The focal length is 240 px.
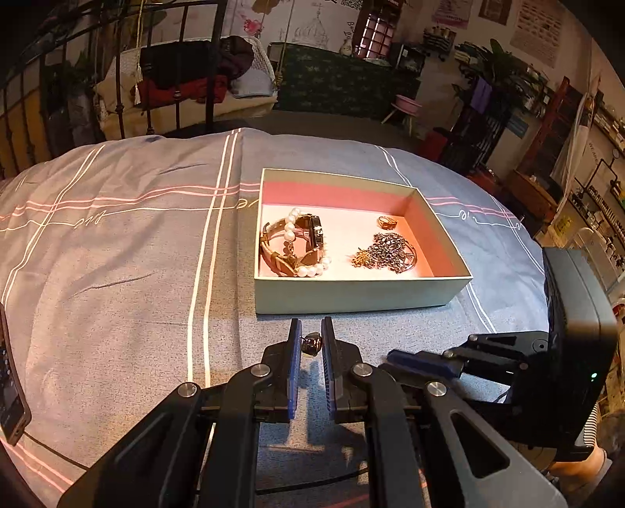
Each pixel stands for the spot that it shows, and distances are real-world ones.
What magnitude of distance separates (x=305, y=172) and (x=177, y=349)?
21.9 cm

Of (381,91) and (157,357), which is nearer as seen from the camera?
(157,357)

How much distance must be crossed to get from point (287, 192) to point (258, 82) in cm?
138.2

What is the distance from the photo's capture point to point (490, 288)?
0.270 metres

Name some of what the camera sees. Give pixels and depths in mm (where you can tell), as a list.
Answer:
- small gold-and-dark ring (311, 345)
- pearl bracelet (290, 229)
- grey striped bedspread (116, 254): 193 mm
- tangled dark chain necklace (385, 250)
- watch (313, 234): 214 mm
- open pale-green box (359, 299): 190 mm

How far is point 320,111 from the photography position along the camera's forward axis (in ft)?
7.262

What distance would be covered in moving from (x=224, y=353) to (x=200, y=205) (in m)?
0.189

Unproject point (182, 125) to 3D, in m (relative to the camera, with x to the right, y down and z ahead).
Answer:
(-0.711, -0.755, 1.010)

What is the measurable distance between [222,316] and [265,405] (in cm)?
13.3

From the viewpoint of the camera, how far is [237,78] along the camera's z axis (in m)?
1.128

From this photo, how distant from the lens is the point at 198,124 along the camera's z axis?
1.064 metres

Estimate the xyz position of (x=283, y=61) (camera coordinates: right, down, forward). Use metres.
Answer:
(-0.269, -1.875, 1.631)

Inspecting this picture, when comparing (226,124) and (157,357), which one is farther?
(226,124)

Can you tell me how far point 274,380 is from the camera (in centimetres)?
7.7

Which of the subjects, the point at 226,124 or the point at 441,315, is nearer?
the point at 441,315

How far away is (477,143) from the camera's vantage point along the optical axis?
1.877 meters

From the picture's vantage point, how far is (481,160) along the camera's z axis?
6.514 ft

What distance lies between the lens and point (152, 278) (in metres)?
0.190
